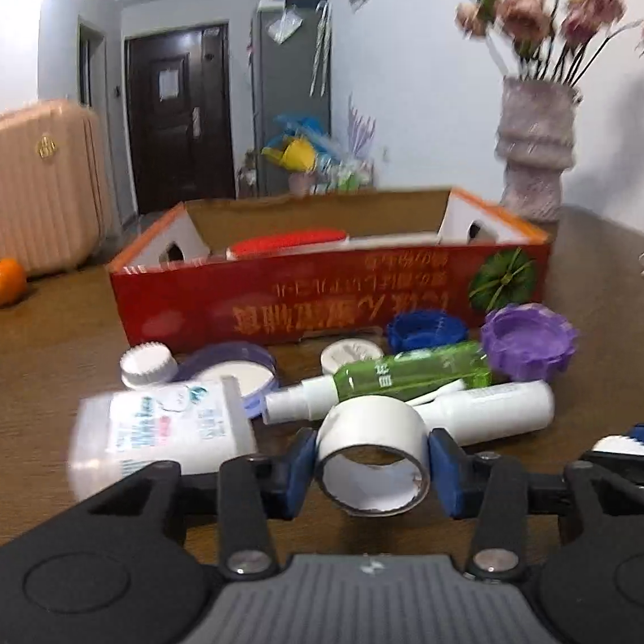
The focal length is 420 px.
<question>With respect to the image's vertical axis, is the cardboard box near column 475, row 258 displaced down or up from the white tape roll?</question>
<answer>Up</answer>
<question>In this gripper camera view, is the white tape roll narrow enough to fit between fingers that open to 80 millimetres? Reply YES or NO.</question>
<answer>YES</answer>
<question>Which horizontal direction does the cardboard box near column 475, row 258 take toward the pink suitcase near column 35, row 184 in this image, right or left?</question>
<answer>Left</answer>
<question>quick one: does the pink suitcase near column 35, row 184 move right or left to get to the white bottle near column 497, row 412?</question>
<answer>Right</answer>
